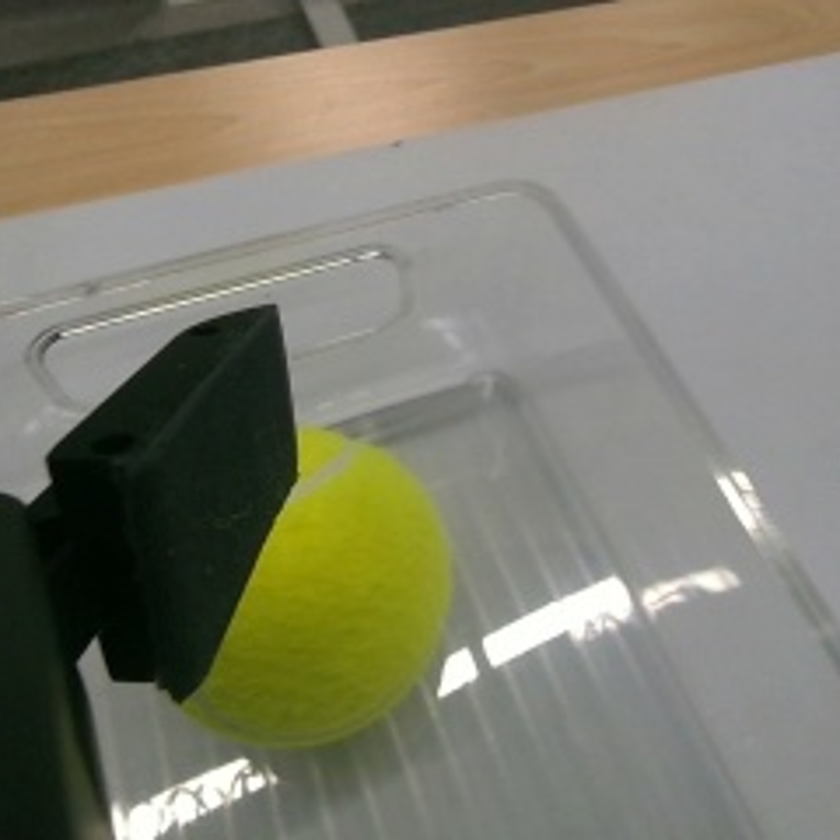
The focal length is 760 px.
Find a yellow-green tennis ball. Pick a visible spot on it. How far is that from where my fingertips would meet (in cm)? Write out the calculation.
Where the fingertips would meet: at (558, 387), depth ≈ 10.8 cm
Yellow-green tennis ball: at (341, 610), depth ≈ 14.0 cm
Ahead = object depth − fingertip depth = 14.0 − 10.8 = 3.2 cm
Right of the fingertips ≈ -3.8 cm
Down from the fingertips ≈ 4.0 cm
Distance = √(ahead² + right² + down²) = √(3.2² + (-3.8)² + 4.0²) = 6.4 cm
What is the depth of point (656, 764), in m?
0.184
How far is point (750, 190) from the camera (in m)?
0.306
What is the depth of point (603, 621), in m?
0.202
